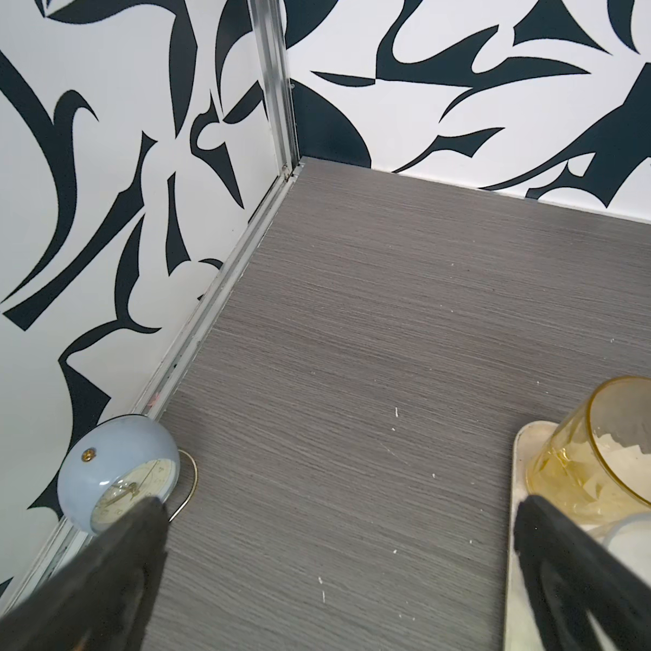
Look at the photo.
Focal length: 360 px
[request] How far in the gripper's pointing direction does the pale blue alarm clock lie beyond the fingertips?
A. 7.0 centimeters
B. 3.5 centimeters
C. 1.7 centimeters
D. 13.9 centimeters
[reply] D
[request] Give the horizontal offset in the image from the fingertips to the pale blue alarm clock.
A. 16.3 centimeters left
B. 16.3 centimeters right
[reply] A
